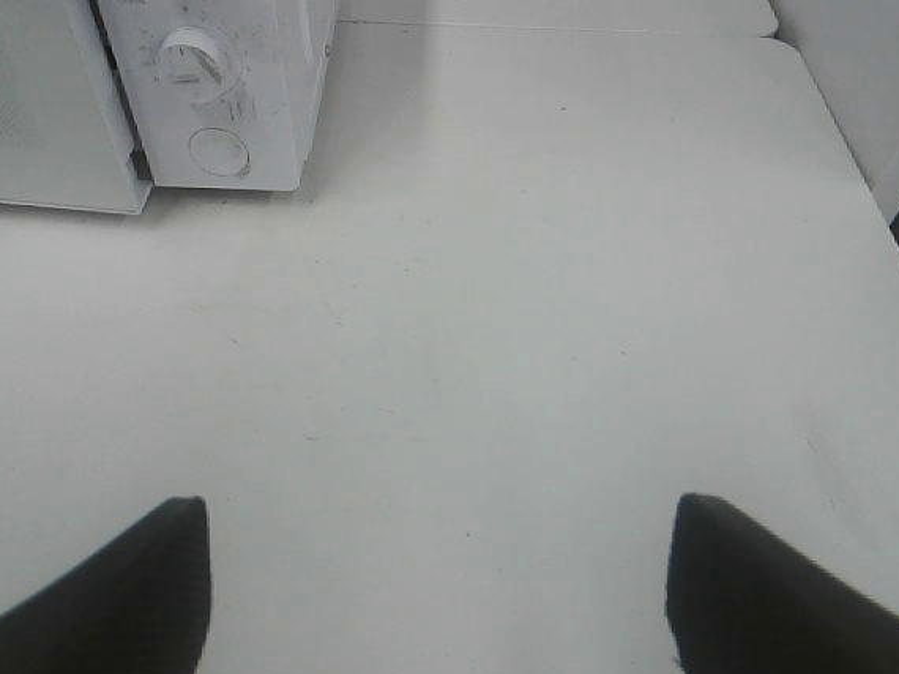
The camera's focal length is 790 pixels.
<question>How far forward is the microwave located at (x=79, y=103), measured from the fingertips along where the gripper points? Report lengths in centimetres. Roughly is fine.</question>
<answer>Estimated 39 centimetres.</answer>
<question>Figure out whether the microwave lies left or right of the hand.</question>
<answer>Left, as far as I can tell.</answer>
